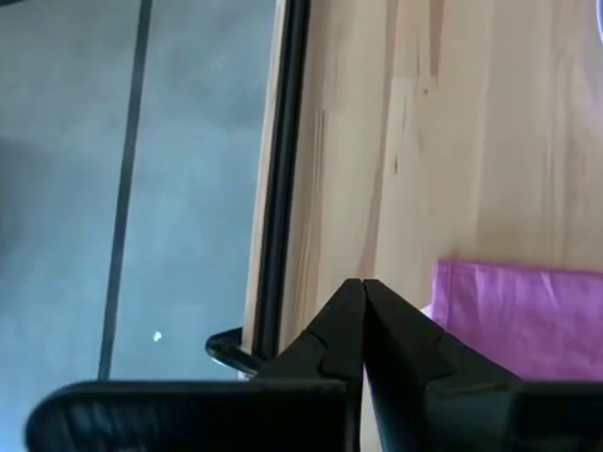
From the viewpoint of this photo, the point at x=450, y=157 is 0.355 m away.
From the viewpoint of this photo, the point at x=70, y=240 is 1.997 m away.
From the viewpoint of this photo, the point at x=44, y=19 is 2.235 m away.
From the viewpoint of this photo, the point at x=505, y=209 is 0.329 m away.
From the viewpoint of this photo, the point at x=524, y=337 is 0.306 m away.
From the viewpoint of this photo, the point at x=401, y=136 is 0.378 m away.
